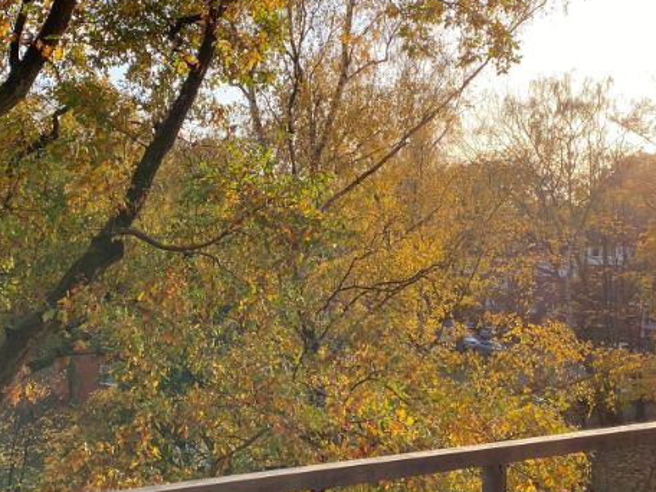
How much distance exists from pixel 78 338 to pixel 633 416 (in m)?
20.9

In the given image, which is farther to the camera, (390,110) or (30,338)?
(390,110)

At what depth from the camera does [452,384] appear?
13.2 m

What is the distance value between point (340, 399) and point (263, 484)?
9.10 meters

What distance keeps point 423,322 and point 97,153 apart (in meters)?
8.80

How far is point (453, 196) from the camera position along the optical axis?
60.1ft

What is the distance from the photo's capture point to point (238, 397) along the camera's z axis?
32.7 ft

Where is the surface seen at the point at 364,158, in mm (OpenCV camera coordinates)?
(630, -1542, 14242)

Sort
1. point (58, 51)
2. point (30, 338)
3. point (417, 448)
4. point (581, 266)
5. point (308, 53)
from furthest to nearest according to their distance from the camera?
point (581, 266), point (308, 53), point (417, 448), point (30, 338), point (58, 51)

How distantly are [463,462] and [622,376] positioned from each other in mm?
20128

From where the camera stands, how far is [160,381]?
10.9 meters

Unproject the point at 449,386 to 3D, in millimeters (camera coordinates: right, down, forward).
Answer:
(1951, 2284, 13012)

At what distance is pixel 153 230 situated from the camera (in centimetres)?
973

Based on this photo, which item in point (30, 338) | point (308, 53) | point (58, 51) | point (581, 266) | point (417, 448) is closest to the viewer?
point (58, 51)

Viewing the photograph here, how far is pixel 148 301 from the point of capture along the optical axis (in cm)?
868

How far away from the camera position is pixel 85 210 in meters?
7.98

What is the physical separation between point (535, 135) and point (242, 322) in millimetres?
17415

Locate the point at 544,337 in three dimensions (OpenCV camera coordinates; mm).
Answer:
(4308, 1847, 16332)

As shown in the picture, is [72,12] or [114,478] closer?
[72,12]

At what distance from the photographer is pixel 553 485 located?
11708mm

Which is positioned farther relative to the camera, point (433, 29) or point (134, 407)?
point (134, 407)

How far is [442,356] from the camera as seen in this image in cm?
1424

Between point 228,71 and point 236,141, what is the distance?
1554 mm
